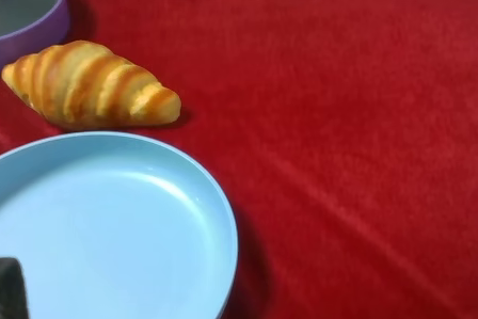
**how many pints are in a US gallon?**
There are 8 pints in a US gallon.

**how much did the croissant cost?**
can't tell from the photo

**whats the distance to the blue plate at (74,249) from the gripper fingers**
The separation between the fingertips and the blue plate at (74,249) measures 33.2 centimetres.

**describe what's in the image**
A croissant-shaped item sits between a light blue plate and a partly visible purple dish on a red cloth, with a dark object at the lower left edge.

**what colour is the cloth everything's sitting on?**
The cloth is red.

